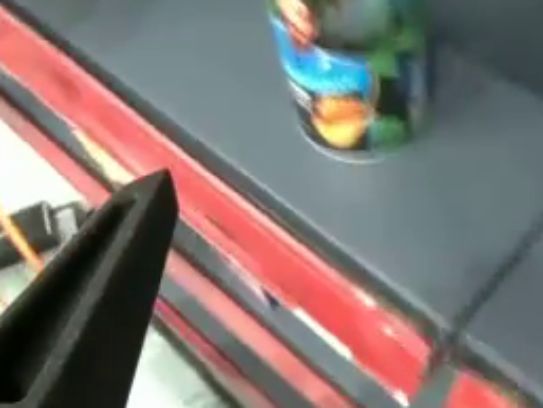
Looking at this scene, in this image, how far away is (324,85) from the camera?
0.29 m

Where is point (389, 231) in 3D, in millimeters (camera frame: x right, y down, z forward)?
(55, 12, 316)

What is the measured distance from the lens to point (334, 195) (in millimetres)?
332

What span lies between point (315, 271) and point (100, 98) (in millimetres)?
164

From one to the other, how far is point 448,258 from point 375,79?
0.09 metres

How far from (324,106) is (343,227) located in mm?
57

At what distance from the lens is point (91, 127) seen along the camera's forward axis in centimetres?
43.2

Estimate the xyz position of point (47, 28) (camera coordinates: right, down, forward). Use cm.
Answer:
(-12.6, -10.2, 43.5)

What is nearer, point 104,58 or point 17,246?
point 104,58

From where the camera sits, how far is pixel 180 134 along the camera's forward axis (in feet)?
1.23

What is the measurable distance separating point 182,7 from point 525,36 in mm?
195

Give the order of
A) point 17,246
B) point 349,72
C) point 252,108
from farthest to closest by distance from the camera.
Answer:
point 17,246 → point 252,108 → point 349,72

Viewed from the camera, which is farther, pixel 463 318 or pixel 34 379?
pixel 463 318

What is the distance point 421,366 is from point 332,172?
103 millimetres

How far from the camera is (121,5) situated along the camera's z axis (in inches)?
16.92

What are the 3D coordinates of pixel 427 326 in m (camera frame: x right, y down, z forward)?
(0.066, 0.052, 0.289)

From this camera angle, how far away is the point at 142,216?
4.47 inches

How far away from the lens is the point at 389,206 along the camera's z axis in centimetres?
32.3

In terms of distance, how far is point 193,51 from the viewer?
1.308ft

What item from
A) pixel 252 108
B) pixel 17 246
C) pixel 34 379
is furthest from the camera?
pixel 17 246

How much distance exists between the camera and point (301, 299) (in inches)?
13.51

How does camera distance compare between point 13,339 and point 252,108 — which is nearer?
point 13,339

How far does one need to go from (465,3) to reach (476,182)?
120mm
